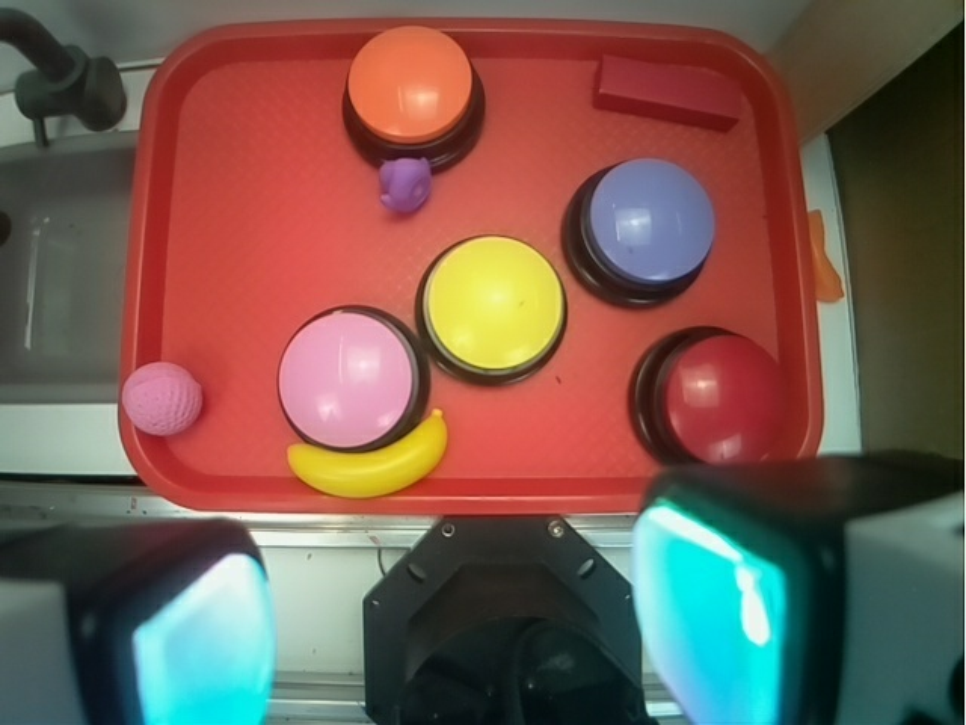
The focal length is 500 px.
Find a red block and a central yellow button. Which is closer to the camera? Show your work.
Red block: pixel (666, 91), depth ≈ 29.7 cm
Central yellow button: pixel (494, 307), depth ≈ 25.7 cm
Comparison: 25.7 < 29.7
Answer: central yellow button
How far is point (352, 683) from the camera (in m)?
0.275
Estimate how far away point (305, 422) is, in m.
0.248
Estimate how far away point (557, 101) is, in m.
0.307
